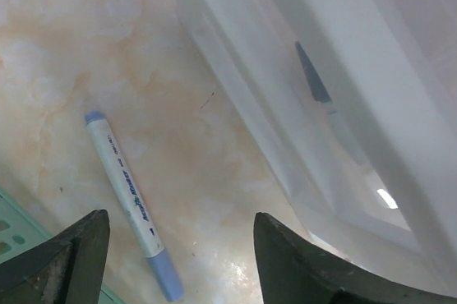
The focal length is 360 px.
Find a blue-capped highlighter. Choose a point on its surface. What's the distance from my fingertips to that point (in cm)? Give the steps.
Where the fingertips would meet: at (178, 222), depth ≈ 14.9 cm
Blue-capped highlighter: at (108, 149), depth ≈ 21.2 cm
Forward = object depth - fingertip depth = 21.2 - 14.9 = 6.3 cm
Right of the fingertips ≈ -4.2 cm
Down from the fingertips ≈ -3.5 cm
Total distance = √(forward² + right² + down²) = √(6.3² + (-4.2)² + (-3.5)²) = 8.3 cm
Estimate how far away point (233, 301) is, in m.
0.218
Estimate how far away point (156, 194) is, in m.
0.217
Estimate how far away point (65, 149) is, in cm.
21.9
